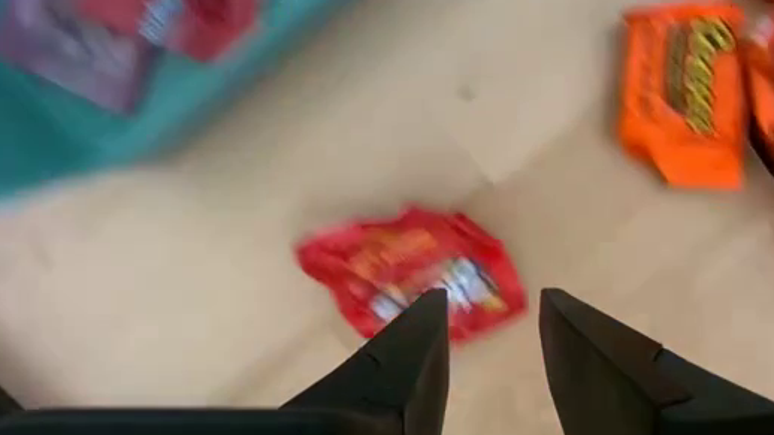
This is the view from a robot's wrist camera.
- Nudging the orange wrapper seen at (x=682, y=121) sideways with fingers on its left side in the camera's view: toward the gripper or away from the gripper?
- away from the gripper
- Would you agree or disagree that, from the camera's view, the orange wrapper seen at (x=682, y=121) is not on the gripper's left?
- agree
- Which direction, right or left, would you tug the smooth teal plastic bin seen at (x=42, y=136) to get it nearer the middle of the image?
- right
- The smooth teal plastic bin seen at (x=42, y=136) would end up on which side, left or right, if the picture were turned through 180°?
- right
